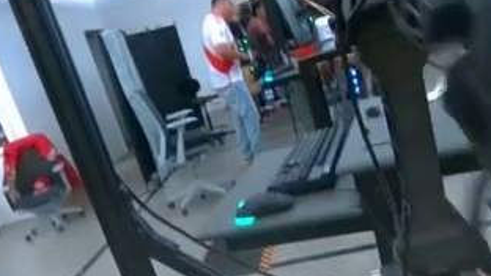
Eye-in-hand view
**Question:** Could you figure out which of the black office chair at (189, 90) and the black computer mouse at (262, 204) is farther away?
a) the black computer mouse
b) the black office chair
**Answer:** b

